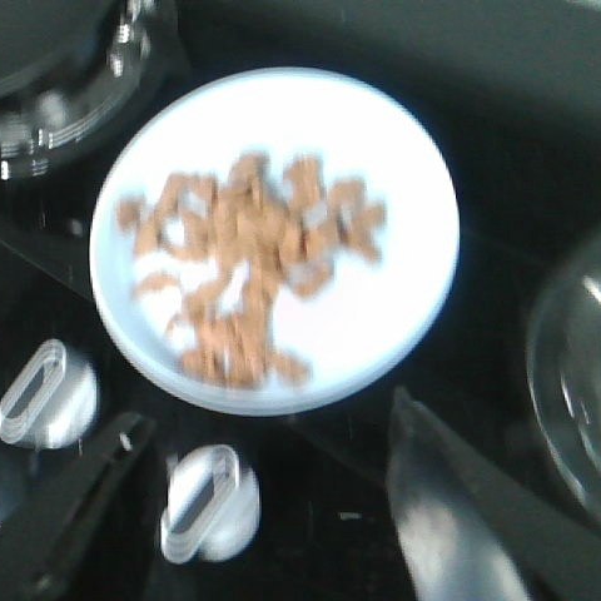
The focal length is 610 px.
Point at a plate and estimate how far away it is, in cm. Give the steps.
Position in the image: (364, 322)
Edge pixels: (90, 241), (457, 241)
Apparent size = 457 - 90 = 367 px
Actual size ≈ 18.7 cm
Distance = focal length * actual size / apparent size = 610 * 18.7 / 367 = 31.1 cm
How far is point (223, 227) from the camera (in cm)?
33.0
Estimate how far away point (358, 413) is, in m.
0.292
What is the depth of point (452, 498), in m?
0.083
